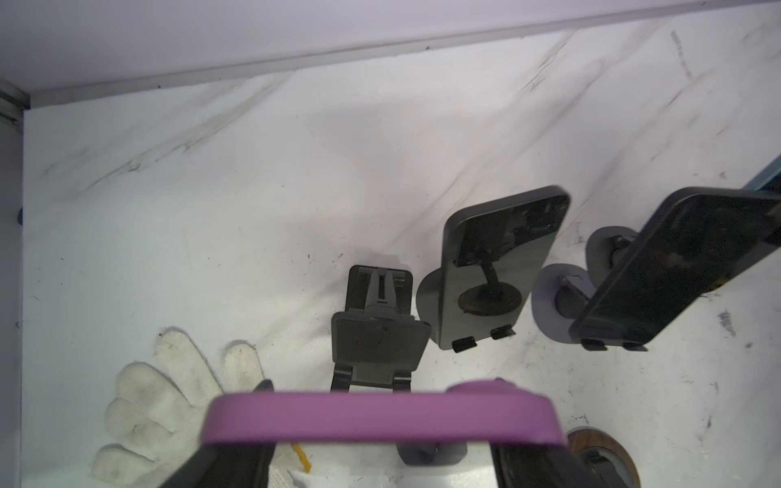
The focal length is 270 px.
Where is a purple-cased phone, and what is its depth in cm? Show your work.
Location: (494, 412)
Endpoints: (208, 412), (555, 412)
Span in the image = 555 − 208 = 347 px
True span ≈ 6.6 cm
Depth = focal length × true span ÷ span in the image = 270 × 6.6 ÷ 347 = 5.1 cm
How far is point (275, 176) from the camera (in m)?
0.32
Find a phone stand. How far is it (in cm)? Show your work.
Location: (565, 285)
Endpoints: (543, 333), (603, 227)
Span in the image = √((603 − 543)² + (333 − 227)²) = 122 px
True span ≈ 14.1 cm
Depth = focal length × true span ÷ span in the image = 270 × 14.1 ÷ 122 = 31.2 cm
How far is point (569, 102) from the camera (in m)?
0.35
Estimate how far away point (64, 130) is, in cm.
31.4
